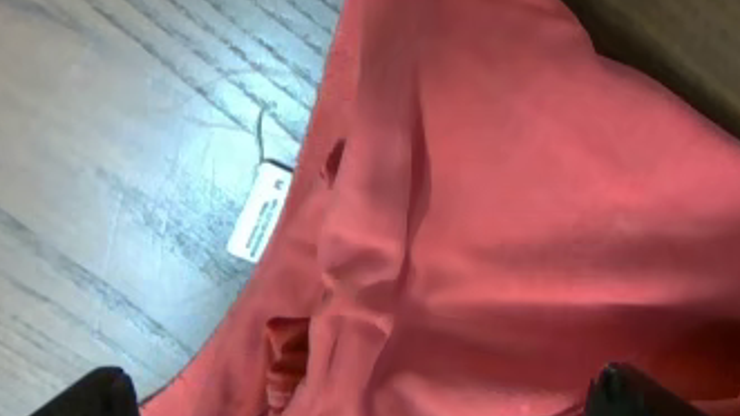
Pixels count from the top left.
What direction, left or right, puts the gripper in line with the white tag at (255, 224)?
left

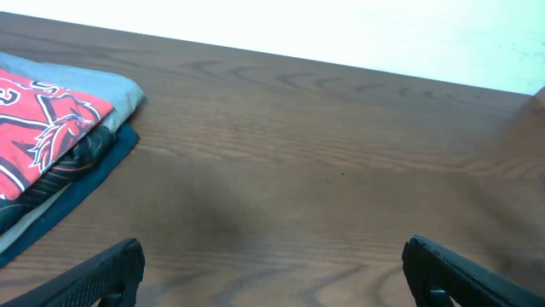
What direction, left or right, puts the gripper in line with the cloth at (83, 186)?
left

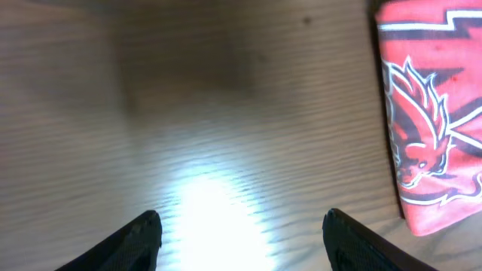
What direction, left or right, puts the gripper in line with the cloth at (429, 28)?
right

